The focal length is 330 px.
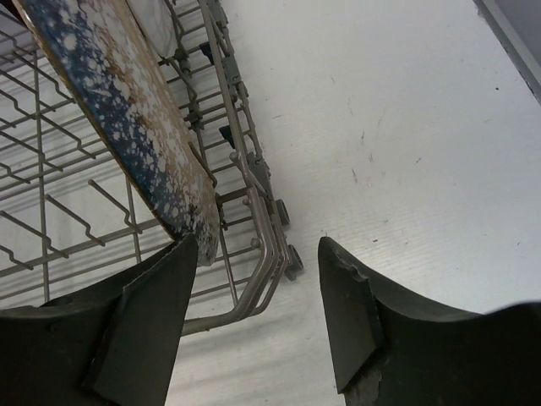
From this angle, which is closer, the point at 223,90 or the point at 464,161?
the point at 223,90

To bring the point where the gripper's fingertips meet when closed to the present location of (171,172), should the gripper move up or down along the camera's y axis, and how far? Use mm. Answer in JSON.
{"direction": "up", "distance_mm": 31}

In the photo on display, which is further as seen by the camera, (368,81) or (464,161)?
(368,81)

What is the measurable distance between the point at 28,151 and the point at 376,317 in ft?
1.688

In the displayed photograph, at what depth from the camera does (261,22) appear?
0.417 meters

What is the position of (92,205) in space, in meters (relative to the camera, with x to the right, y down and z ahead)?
(-0.213, -0.003, 0.393)

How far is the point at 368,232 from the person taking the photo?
0.319 meters

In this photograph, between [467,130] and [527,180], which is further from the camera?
[467,130]

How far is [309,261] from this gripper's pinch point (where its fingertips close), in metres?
0.184

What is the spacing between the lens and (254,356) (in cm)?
31.1

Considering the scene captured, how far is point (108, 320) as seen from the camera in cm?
6.9

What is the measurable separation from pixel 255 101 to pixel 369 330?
1.140 feet

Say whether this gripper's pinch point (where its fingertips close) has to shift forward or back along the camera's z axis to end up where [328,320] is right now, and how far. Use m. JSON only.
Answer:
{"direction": "back", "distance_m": 0.019}

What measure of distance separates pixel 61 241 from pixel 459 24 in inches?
20.30

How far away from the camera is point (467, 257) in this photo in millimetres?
294

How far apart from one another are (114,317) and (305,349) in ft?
0.863

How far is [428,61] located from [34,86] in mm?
524

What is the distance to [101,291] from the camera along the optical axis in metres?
0.084

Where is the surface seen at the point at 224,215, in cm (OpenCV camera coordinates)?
(-4.9, 0.8, 35.1)

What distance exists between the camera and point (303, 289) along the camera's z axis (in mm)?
318

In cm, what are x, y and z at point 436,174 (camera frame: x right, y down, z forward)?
(16.1, -3.2, 32.0)

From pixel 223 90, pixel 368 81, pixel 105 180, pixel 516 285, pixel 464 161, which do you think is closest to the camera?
pixel 223 90

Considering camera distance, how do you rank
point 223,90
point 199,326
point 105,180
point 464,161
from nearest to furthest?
point 199,326 → point 223,90 → point 464,161 → point 105,180

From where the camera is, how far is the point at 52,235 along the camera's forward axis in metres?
0.394

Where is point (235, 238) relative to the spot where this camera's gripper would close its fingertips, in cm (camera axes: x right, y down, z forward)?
(-3.0, 1.5, 19.5)

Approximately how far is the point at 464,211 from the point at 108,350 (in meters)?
0.320

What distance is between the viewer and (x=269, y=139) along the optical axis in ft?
1.213
